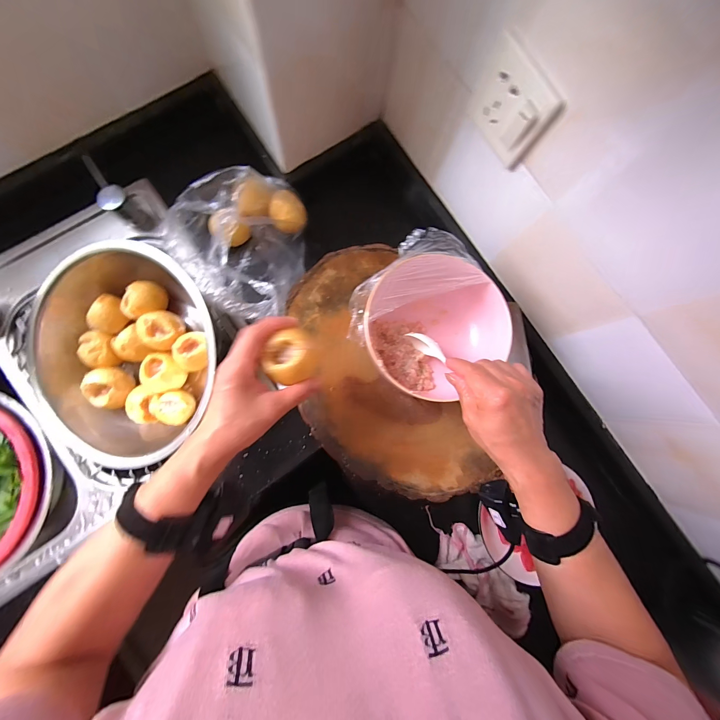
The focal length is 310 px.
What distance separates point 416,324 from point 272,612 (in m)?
0.349

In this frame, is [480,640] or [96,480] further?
[96,480]

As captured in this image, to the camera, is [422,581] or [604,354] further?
[604,354]

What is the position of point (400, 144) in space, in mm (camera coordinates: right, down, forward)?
(64, -346, 503)

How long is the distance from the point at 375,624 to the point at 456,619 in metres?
0.053

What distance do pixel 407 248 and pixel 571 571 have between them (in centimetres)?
40.2

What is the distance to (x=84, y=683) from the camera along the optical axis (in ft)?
0.726

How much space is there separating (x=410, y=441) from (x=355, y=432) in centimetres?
7.8

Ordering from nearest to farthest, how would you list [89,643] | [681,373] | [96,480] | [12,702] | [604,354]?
[12,702], [89,643], [681,373], [604,354], [96,480]

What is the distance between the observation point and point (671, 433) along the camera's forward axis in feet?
1.279

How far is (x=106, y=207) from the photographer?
0.463 m

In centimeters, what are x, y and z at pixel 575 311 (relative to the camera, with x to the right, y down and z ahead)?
(28.4, -6.4, 41.3)

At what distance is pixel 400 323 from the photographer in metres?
0.431

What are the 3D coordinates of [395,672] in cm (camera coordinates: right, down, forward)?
(2.1, 17.8, 17.9)

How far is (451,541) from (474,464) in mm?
140

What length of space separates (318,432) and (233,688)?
271mm

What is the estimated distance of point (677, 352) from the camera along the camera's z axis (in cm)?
32.6

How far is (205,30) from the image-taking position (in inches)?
17.41

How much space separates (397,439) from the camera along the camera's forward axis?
1.414 ft

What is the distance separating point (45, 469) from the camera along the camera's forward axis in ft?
1.798

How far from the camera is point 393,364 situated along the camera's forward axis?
41.7cm

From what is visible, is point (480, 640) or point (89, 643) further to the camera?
point (89, 643)

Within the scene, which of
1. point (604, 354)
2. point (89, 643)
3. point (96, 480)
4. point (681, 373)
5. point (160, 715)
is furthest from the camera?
point (96, 480)
